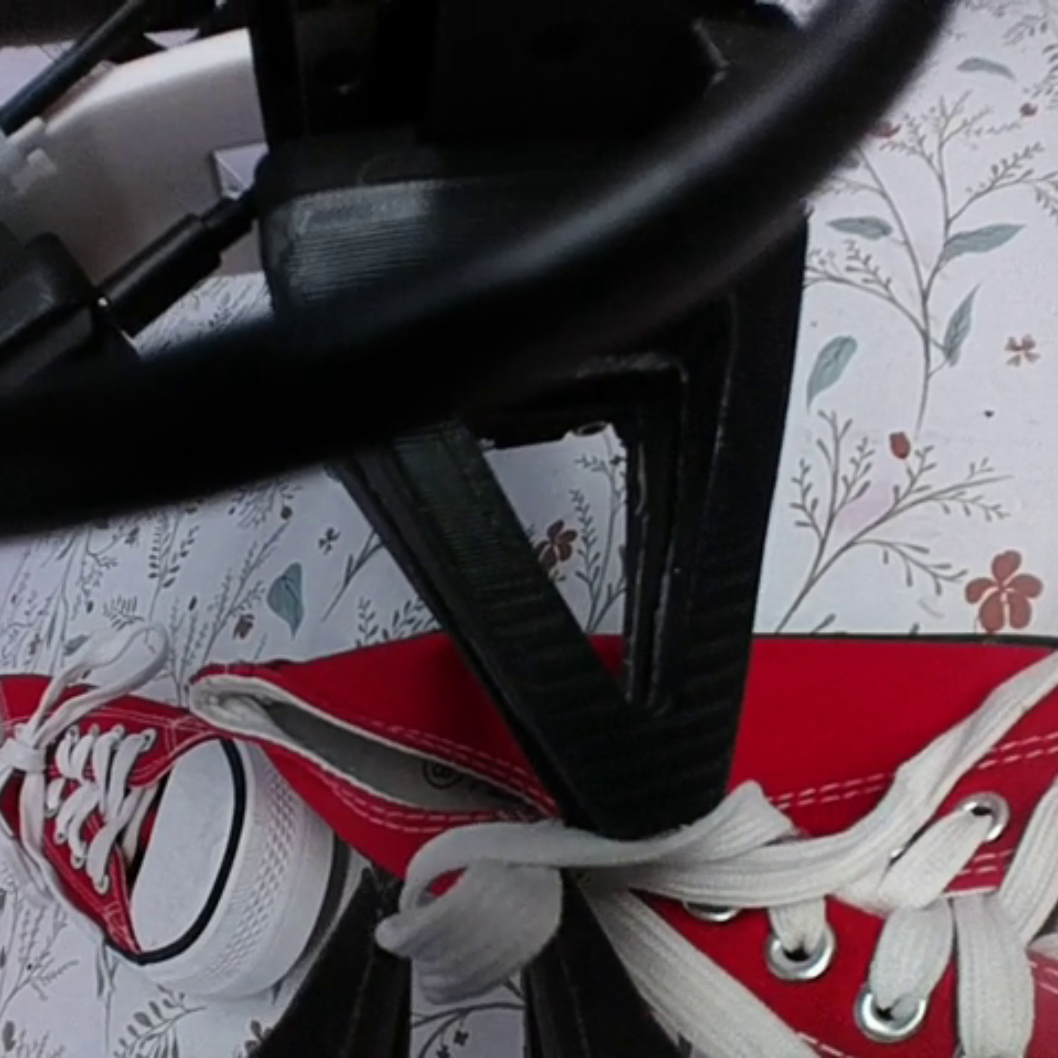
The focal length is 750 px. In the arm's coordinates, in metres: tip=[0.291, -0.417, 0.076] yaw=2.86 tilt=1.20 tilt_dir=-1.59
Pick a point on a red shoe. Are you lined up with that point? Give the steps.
Red shoe: pixel (135, 816)
Where the gripper would land, going straight down: (467, 898)
Offset right in the image ≈ -0.142 m
Offset up in the image ≈ 0.037 m
Image right, in the arm's axes = (cos(yaw), sin(yaw)) = (cos(2.86), sin(2.86)) = (-0.961, 0.278)
Image up, in the arm's axes = (-sin(yaw), cos(yaw)) = (-0.278, -0.961)
Move = offset right × image right + offset up × image up = -0.142 × (-0.961, 0.278) + 0.037 × (-0.278, -0.961) = (0.126, -0.075) m
Target = tip + move = (0.291, -0.417) + (0.126, -0.075) = (0.417, -0.492) m
Length of the move = √(0.126² + (-0.075)²) = 0.147 m
Lined up (within 0.02 m)? 0.147 ≥ 0.02, so no
